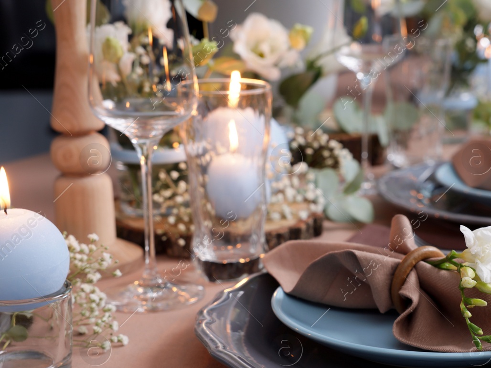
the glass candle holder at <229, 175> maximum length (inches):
5.8
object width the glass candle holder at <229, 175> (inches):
2.1
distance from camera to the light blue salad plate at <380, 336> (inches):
25.7
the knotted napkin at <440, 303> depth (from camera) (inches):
25.5
